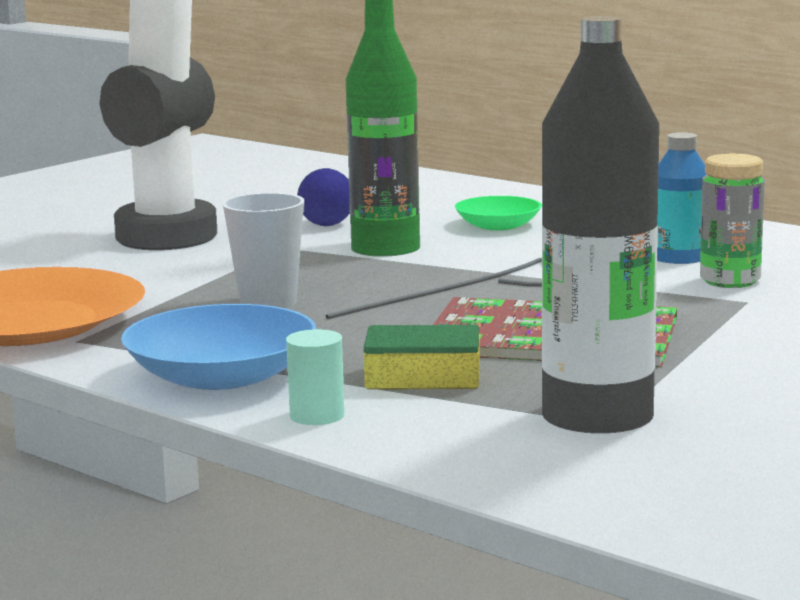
Measured from the camera, is the bowl at (x=498, y=211) farther than the point at (x=734, y=192)?
[a] No
[b] Yes

b

The bottle at (x=680, y=201) to the ball at (x=325, y=196), how far?
[a] 1.3 m
[b] 2.4 m
[c] 0.7 m
[d] 0.4 m

d

Camera-to-point at (x=537, y=262) range?
[a] 1.2 m
[b] 2.6 m
[c] 1.8 m

c

Measured from the camera, is the point at (x=274, y=228) farther than the ball at (x=325, y=196)?
[a] Yes
[b] No

b

Compare the depth of the point at (x=512, y=350) and the point at (x=389, y=145). Which is farther?
[a] the point at (x=512, y=350)
[b] the point at (x=389, y=145)

b

depth of the point at (x=337, y=324)
[a] 4.4 m
[b] 2.6 m
[c] 1.6 m
[d] 7.4 m

c

What's the distance from my viewpoint to the bottle at (x=680, y=201)?
[a] 1.7 m
[b] 0.9 m

a

